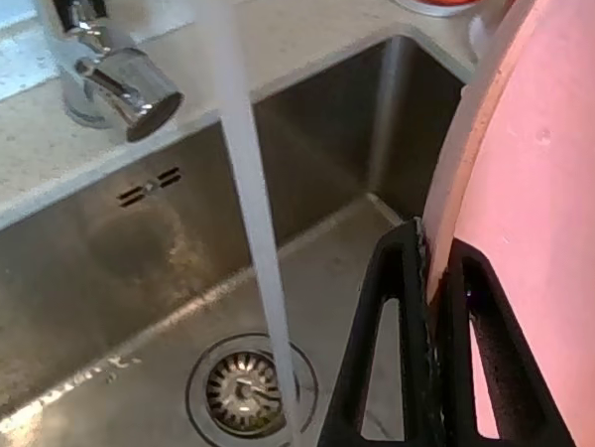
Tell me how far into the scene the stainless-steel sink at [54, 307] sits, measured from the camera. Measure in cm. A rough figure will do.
53 centimetres
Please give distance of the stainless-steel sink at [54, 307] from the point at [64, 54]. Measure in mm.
204 millimetres
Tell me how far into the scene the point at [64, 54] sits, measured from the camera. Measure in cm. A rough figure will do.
43 centimetres
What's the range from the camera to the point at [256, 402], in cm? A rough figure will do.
61 centimetres
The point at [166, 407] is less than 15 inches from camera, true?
Nope
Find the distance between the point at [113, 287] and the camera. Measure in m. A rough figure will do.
0.57 metres
